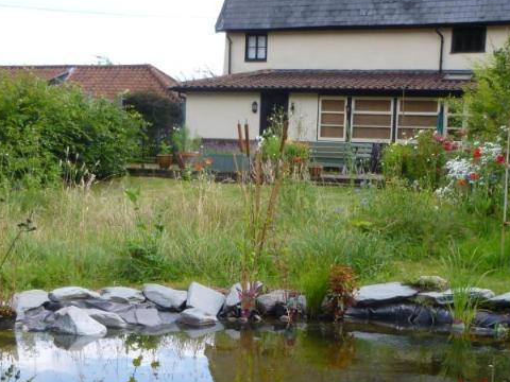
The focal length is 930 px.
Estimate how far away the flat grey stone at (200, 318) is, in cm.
663.3
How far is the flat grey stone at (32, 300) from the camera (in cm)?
654.3
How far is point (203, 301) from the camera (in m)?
6.82
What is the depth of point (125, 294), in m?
6.87
